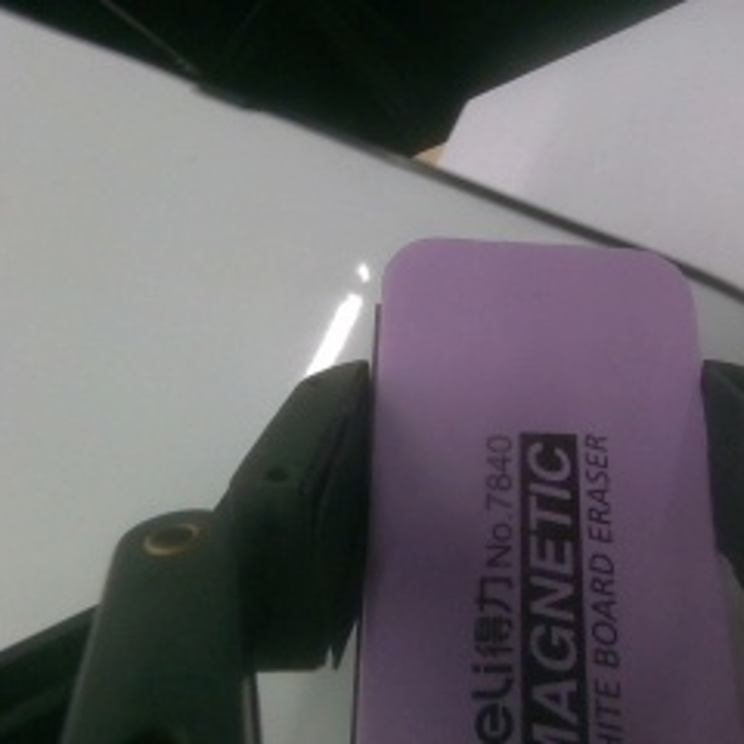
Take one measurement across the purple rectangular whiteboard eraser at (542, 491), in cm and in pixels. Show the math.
Physical size ≈ 4.3 cm
Endpoints: (373, 491), (708, 491)
Size in pixels = 708 − 373 = 335 px
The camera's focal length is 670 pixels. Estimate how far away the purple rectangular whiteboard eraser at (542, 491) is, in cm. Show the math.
Depth = focal length × physical size / size in pixels = 670 × 4.3 / 335 = 8.6 cm
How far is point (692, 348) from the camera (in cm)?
9.4
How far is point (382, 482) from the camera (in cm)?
8.6
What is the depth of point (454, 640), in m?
0.079
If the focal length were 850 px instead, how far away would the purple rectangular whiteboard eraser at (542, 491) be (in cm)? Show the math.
Depth = focal length × physical size / size in pixels = 850 × 4.3 / 335 = 10.9 cm
